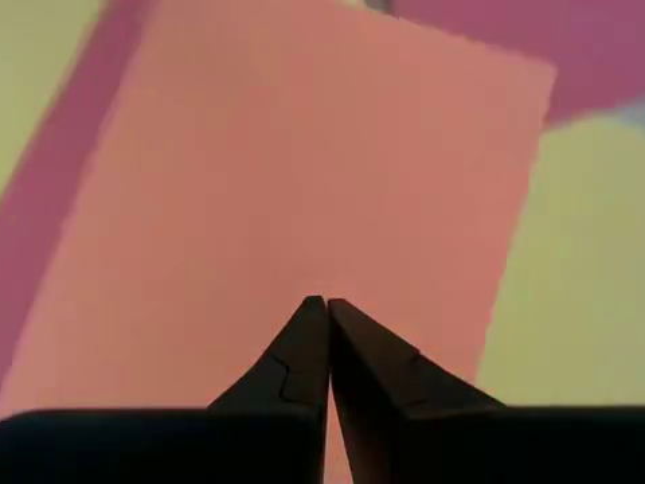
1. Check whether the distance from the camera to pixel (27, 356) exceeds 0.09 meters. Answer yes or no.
Yes
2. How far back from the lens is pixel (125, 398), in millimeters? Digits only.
203
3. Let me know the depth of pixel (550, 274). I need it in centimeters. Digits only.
22.8
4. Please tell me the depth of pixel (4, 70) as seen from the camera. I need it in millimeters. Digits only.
227
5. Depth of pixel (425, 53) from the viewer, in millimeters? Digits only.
238
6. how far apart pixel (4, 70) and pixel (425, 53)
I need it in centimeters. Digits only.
23.2
